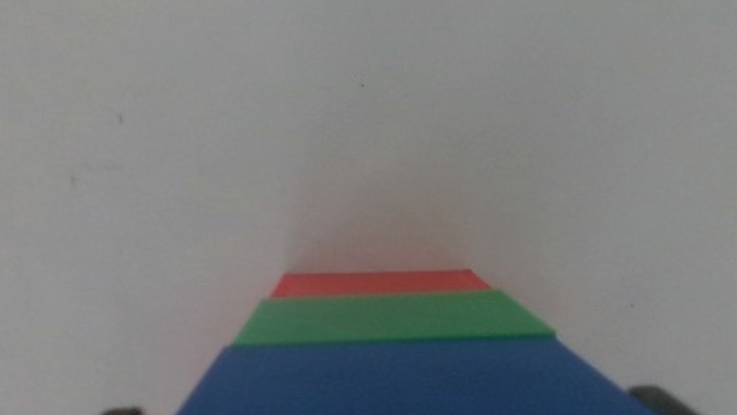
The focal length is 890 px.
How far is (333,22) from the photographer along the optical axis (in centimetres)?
22.9

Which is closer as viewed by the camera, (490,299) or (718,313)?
(490,299)

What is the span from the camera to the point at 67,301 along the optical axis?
22.9 cm

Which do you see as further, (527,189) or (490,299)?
(527,189)

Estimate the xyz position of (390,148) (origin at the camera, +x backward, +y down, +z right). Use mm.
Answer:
(-229, -15, 6)

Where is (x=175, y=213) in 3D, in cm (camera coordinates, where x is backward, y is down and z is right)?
(-22.9, 0.2, -4.9)

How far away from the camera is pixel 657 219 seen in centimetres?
23.0

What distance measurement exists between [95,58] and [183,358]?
8.0 cm

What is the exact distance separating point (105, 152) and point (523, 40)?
111 millimetres

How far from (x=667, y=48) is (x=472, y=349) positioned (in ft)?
0.410

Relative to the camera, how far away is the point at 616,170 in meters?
0.230

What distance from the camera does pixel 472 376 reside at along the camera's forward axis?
12.0 cm

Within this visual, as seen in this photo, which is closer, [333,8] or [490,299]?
[490,299]

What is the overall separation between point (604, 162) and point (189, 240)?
10.9 centimetres

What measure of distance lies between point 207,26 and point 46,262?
0.240ft

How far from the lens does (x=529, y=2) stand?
22.9 cm

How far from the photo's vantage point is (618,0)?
0.753 feet

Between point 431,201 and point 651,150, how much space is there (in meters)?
0.058

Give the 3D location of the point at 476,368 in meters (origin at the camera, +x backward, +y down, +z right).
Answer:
(-0.125, 0.023, 0.015)

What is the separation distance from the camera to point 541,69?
0.752 ft

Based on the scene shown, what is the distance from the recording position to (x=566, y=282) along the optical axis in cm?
23.0
